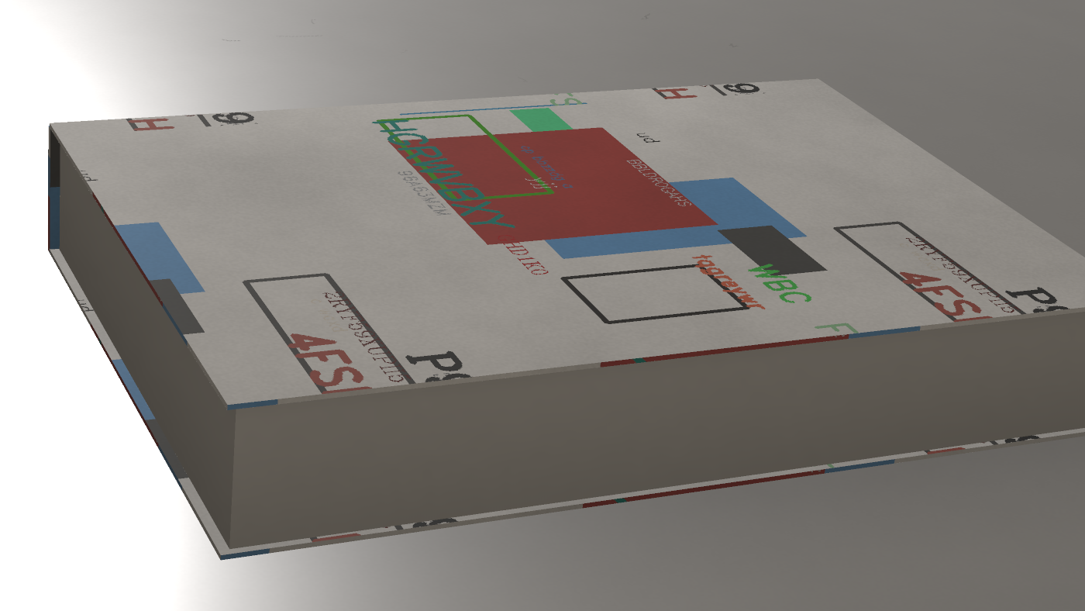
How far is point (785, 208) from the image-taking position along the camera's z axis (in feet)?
1.53

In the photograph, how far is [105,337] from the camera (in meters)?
0.45

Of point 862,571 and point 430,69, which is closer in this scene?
point 862,571

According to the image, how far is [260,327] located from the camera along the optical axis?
1.281 ft

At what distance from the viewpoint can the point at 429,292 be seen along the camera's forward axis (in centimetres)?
41.1

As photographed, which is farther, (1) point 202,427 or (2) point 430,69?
(2) point 430,69

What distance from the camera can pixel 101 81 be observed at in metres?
0.58

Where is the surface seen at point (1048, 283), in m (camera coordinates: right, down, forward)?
(0.102, -0.004, 0.444)

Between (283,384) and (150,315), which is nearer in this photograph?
(283,384)

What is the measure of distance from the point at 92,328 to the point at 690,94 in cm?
15.9

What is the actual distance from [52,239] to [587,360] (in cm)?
14.7

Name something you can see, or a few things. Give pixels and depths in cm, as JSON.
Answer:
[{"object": "book", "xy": [551, 302], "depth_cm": 41.2}]

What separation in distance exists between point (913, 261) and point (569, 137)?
0.09 m

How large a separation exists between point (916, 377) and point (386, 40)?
255mm

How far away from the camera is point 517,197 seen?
18.01 inches

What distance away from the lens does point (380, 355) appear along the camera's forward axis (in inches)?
15.17

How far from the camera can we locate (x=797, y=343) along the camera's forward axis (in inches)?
16.09

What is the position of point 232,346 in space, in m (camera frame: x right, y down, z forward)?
(-0.054, 0.007, 0.383)
